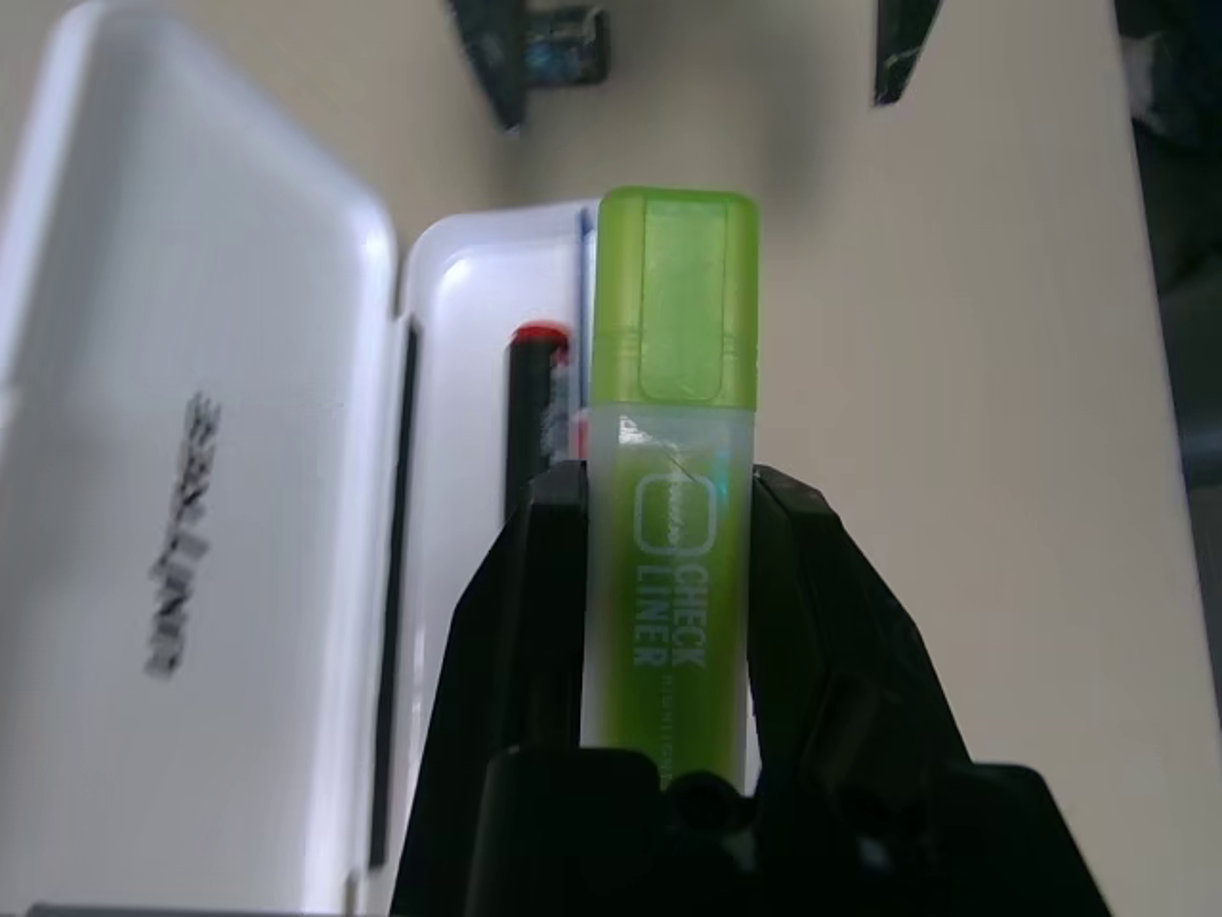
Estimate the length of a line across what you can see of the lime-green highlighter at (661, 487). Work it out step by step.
Actual size ~ 2.3 cm
Opposite edges: (589, 485), (751, 490)
Size in the image = sqrt((751 - 589)**2 + (490 - 485)**2) = 162 px
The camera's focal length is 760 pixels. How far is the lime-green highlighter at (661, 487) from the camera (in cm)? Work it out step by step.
Depth = focal length * actual size / size in the image = 760 * 2.3 / 162 = 10.8 cm
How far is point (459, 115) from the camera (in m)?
0.24
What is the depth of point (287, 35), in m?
0.26
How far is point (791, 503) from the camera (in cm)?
10.3
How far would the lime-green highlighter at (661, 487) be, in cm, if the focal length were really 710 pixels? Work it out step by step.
Depth = focal length * actual size / size in the image = 710 * 2.3 / 162 = 10.1 cm
